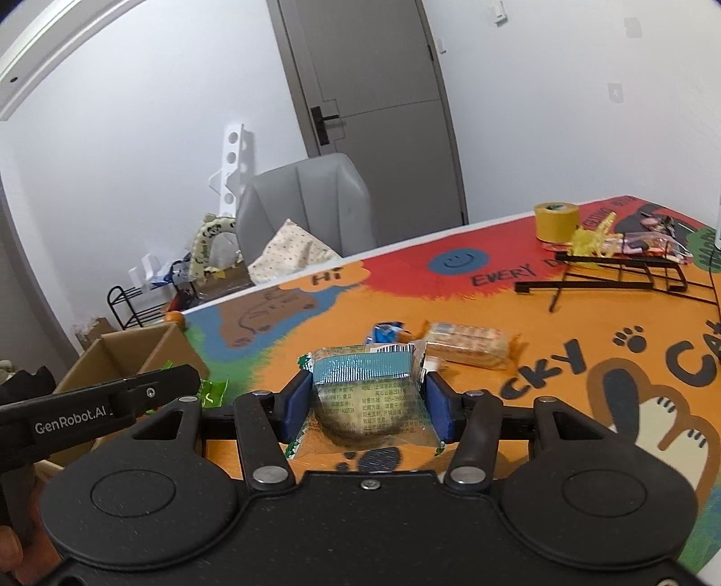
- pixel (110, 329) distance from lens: 199.6cm
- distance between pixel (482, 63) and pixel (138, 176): 201.2cm
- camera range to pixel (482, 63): 115.1cm
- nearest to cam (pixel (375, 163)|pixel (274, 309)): pixel (274, 309)
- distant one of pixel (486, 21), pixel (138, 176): pixel (138, 176)
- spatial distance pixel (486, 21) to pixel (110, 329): 296.5cm
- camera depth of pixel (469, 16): 104.0cm
